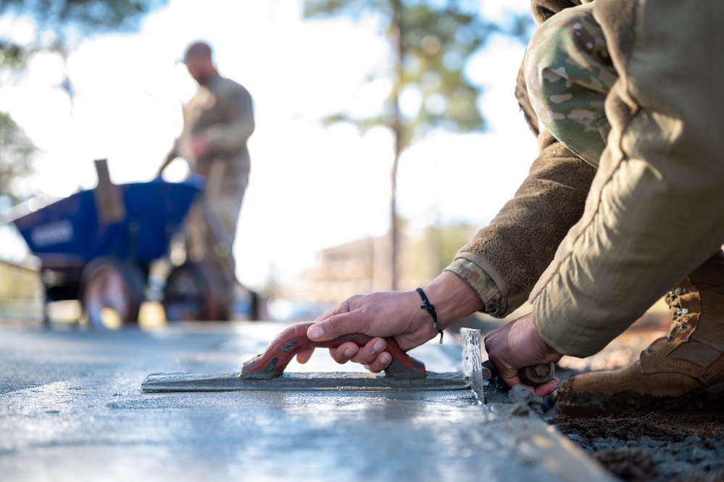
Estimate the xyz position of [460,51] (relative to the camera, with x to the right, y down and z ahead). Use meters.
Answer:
(1.83, -3.52, 11.89)

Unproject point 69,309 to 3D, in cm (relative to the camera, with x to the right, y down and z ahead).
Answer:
(-762, 177, 1670)

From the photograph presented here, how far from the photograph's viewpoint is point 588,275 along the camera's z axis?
1053 millimetres

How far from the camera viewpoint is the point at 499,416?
975mm

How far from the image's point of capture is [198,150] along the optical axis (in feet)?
19.5

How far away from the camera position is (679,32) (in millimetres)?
967

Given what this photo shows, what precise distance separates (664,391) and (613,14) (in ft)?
3.01

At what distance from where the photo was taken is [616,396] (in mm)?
1561

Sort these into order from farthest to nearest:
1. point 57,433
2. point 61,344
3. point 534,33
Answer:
point 61,344
point 534,33
point 57,433

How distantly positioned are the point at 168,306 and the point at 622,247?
5140mm

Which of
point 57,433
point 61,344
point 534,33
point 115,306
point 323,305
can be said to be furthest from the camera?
point 323,305

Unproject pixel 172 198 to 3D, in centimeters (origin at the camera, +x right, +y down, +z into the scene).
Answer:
(-165, -37, 559)

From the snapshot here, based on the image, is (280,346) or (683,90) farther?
(280,346)

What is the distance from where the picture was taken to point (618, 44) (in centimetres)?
99

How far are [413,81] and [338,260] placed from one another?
2163 centimetres

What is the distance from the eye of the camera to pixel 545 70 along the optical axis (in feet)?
3.87

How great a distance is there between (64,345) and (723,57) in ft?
10.0

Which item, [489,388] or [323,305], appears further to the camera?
[323,305]

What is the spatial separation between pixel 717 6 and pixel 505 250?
63 centimetres

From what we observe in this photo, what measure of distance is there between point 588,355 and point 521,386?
0.13m

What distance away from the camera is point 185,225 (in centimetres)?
574

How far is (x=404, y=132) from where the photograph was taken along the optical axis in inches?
471

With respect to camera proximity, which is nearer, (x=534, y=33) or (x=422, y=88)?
(x=534, y=33)
